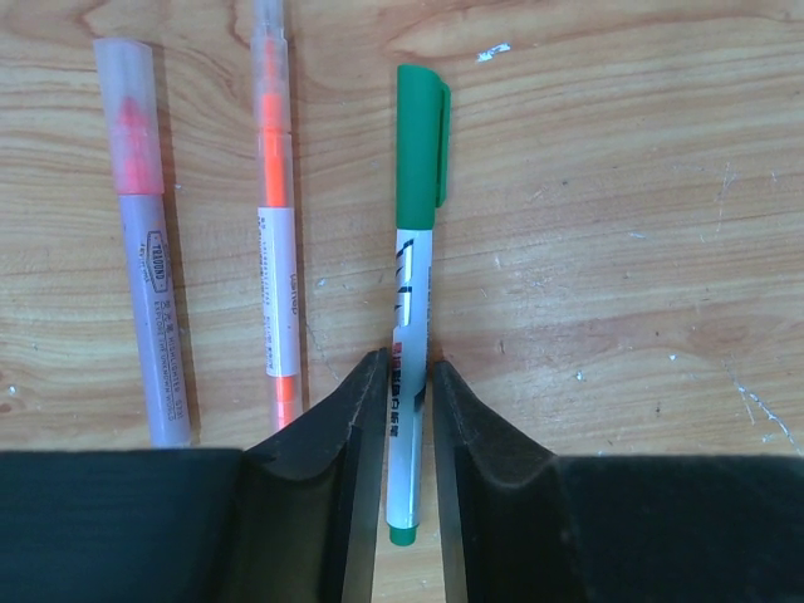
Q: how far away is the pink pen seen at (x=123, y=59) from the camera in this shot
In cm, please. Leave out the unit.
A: 12.7
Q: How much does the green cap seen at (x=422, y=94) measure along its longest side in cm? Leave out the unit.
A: 4.1
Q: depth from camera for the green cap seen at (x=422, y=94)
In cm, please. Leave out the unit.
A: 12.7
